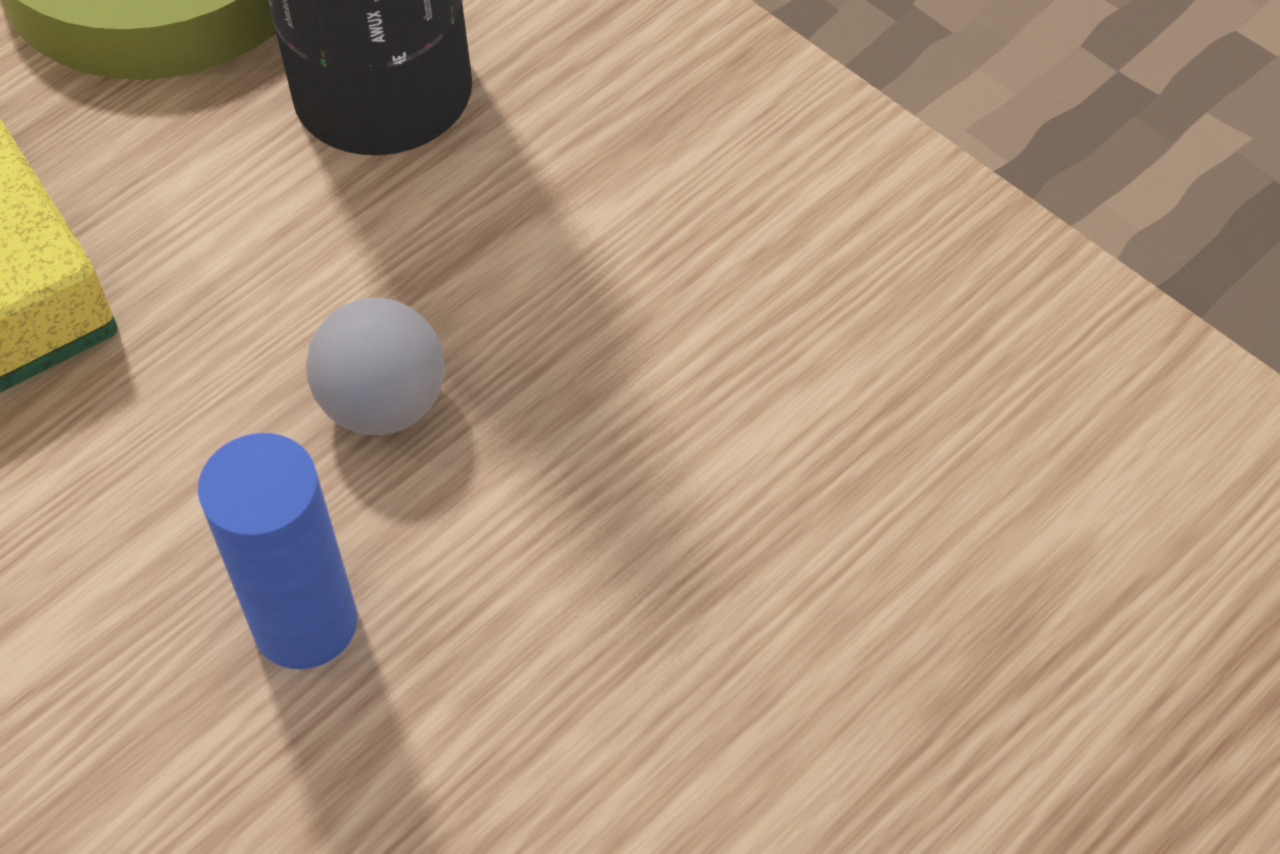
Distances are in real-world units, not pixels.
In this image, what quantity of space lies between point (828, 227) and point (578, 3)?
12.7cm

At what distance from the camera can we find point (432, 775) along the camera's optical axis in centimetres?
54.2

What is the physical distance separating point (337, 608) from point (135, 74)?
228 millimetres

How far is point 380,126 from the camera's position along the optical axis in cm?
64.6

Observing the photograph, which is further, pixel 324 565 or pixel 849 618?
pixel 849 618

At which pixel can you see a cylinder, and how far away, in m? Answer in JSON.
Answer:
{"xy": [279, 548], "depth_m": 0.504}

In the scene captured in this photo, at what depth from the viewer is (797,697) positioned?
1.811 ft

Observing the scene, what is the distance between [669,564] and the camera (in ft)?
1.886

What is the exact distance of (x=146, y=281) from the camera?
0.632 metres

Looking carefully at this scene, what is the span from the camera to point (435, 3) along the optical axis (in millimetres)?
617

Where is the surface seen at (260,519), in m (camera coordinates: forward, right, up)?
(0.498, -0.093, -0.023)

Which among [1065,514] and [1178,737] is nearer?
[1178,737]

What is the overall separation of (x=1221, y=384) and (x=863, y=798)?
0.173 m

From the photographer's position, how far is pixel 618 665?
0.558 metres

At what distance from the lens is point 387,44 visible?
617mm

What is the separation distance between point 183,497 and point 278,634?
69 mm

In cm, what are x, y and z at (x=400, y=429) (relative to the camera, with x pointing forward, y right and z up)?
(58.7, -6.9, -0.1)

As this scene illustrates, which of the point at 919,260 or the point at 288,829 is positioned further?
the point at 919,260
